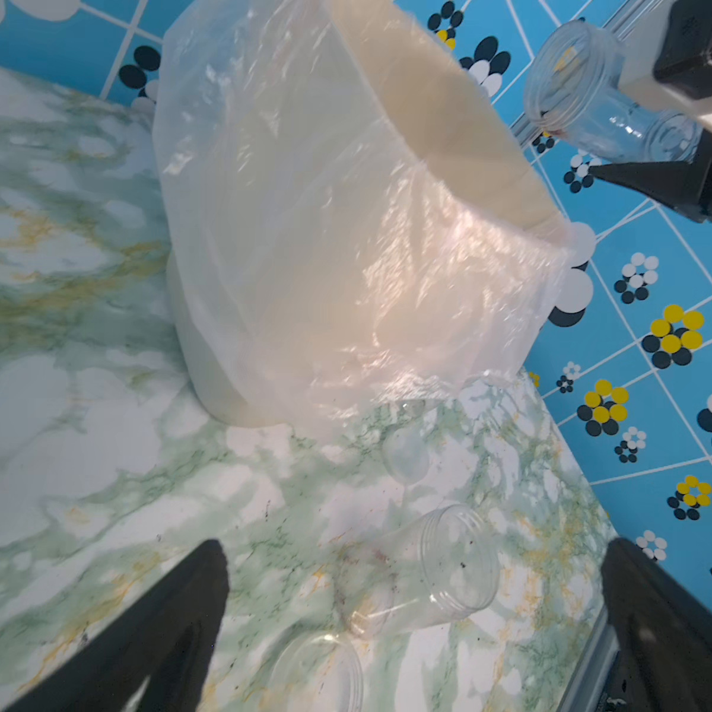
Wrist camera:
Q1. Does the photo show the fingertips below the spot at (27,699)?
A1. No.

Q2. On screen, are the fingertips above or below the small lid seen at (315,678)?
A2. Above.

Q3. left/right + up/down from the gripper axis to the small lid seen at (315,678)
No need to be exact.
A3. Left 7cm, down 24cm.

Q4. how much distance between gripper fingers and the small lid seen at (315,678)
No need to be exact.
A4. Approximately 27cm.

